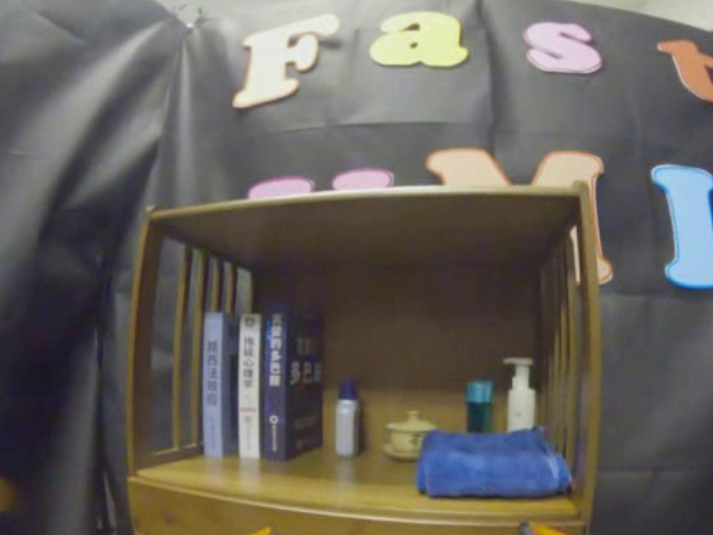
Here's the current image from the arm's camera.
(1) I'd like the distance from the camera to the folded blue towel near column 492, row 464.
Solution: 481 mm
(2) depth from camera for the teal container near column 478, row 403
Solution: 708 mm
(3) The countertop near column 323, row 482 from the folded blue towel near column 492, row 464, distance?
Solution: 227 mm
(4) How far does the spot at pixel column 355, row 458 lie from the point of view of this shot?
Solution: 716 mm
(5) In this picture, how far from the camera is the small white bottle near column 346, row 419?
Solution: 743 mm
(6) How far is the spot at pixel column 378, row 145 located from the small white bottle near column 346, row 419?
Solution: 671 mm
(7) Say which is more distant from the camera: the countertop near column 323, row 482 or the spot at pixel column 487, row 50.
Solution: the spot at pixel column 487, row 50
